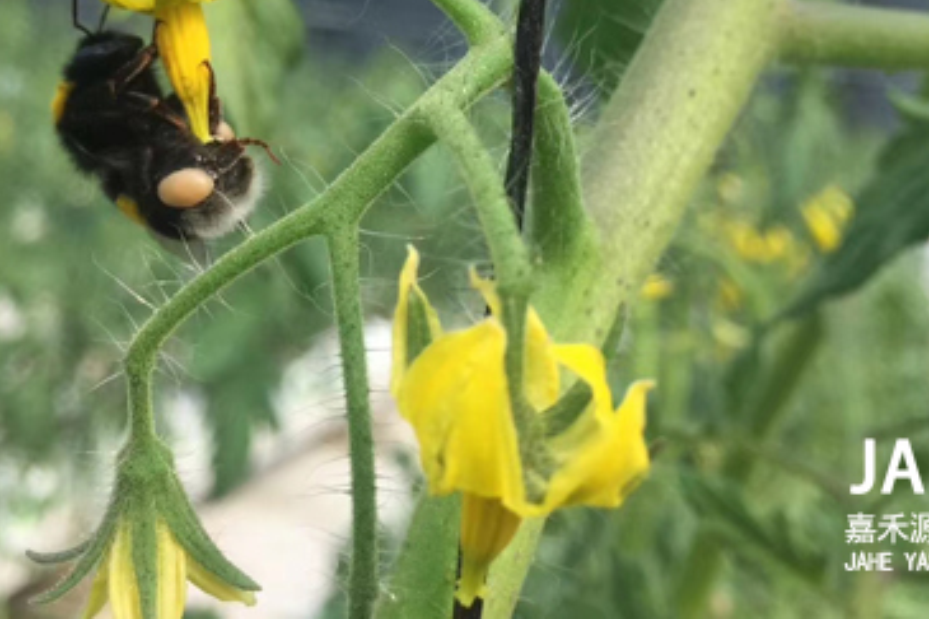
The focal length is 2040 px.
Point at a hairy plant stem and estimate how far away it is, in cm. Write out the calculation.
Pixel: (311, 220)
Edge pixels: (128, 378), (505, 47)
Span in pixels = √((505 − 128)² + (378 − 47)²) = 502 px
Real span ≈ 3.6 cm
Depth = focal length × real span ÷ span in pixels = 2040 × 3.6 ÷ 502 = 14.6 cm
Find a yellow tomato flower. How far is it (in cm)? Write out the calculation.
Pixel: (489, 434)
Edge pixels: (398, 309), (586, 505)
Span in pixels = √((586 − 398)² + (505 − 309)²) = 272 px
Real span ≈ 1.8 cm
Depth = focal length × real span ÷ span in pixels = 2040 × 1.8 ÷ 272 = 13.5 cm
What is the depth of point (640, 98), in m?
0.178
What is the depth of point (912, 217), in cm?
23.8
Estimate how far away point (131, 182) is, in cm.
19.9
